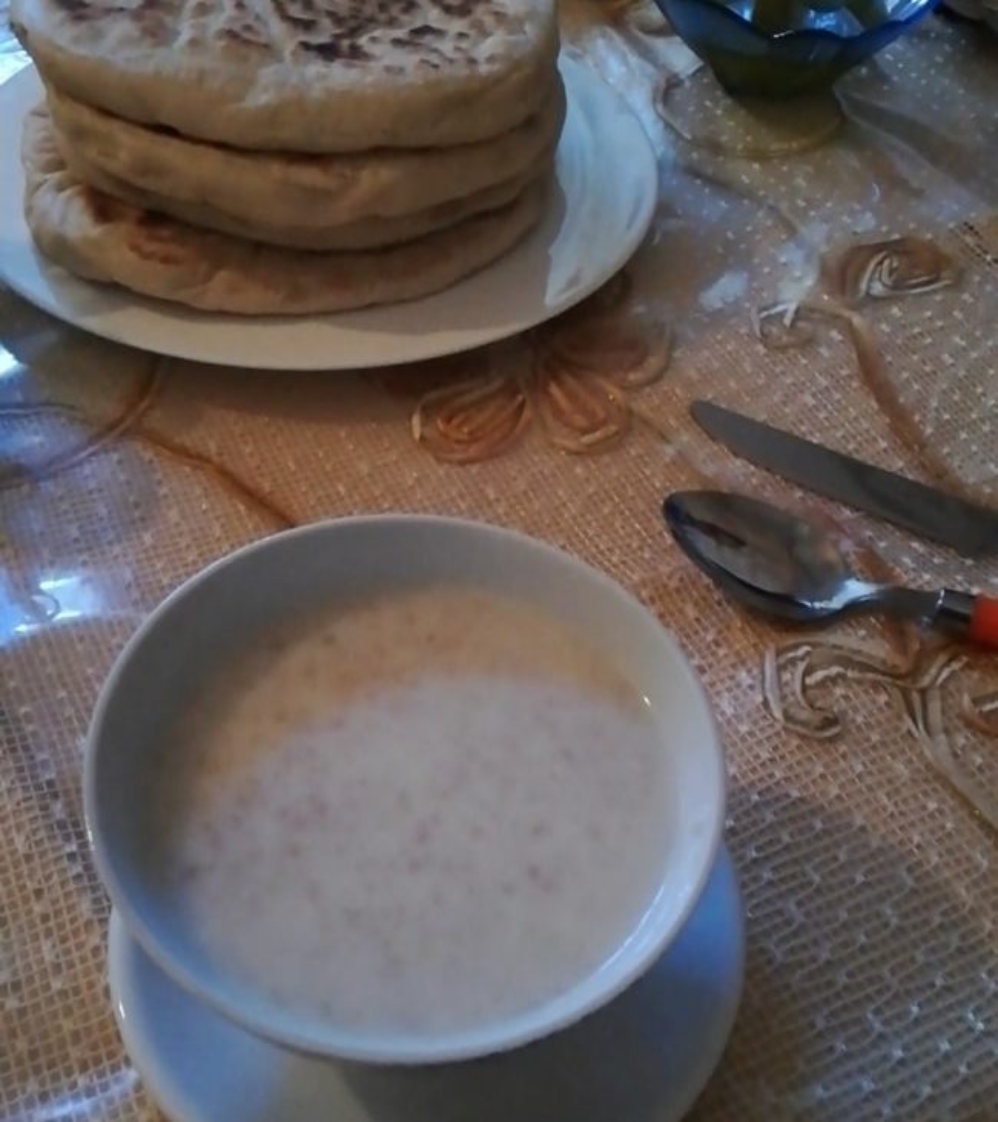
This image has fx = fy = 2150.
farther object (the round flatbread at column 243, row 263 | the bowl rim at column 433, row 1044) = round flatbread
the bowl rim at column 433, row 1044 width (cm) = 12.6
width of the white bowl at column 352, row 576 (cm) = 13.8
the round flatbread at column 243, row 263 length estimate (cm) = 14.8
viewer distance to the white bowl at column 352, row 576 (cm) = 49.9
